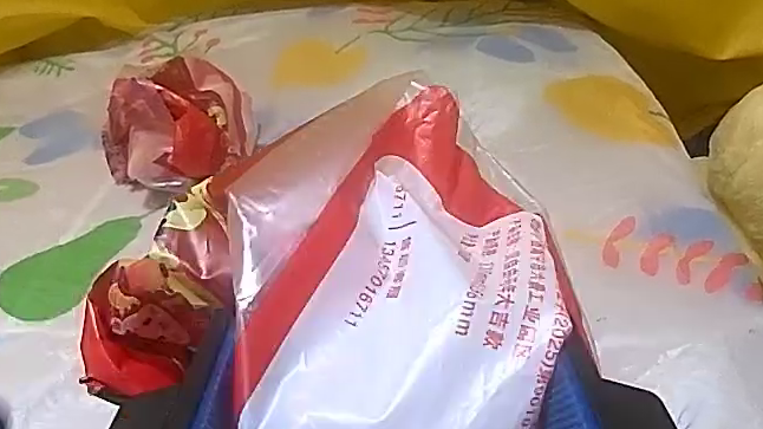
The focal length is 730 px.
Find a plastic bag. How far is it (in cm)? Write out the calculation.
Pixel: (403, 296)
Endpoints: (238, 310), (568, 297)
Size in the image = √((568 − 238)² + (310 − 297)²) = 330 px
Actual size ≈ 5.0 cm
Distance = focal length × actual size / size in the image = 730 × 5.0 / 330 = 11.1 cm
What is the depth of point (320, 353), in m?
0.104
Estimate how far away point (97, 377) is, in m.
0.117
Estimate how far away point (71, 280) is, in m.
0.320
